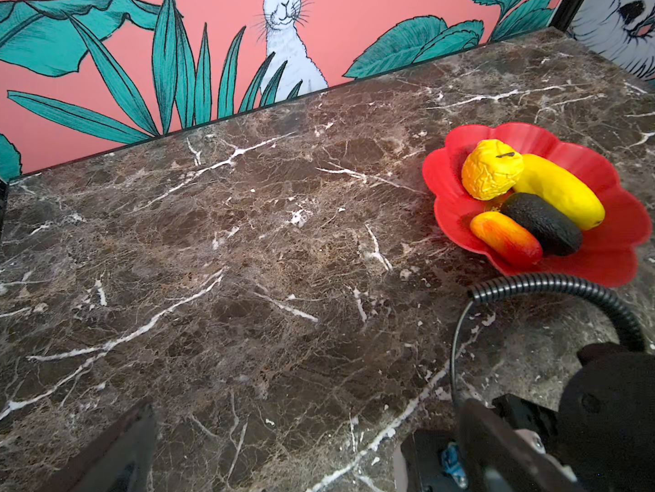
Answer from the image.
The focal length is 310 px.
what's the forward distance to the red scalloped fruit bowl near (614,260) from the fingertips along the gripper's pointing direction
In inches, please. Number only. 8.9
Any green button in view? No.
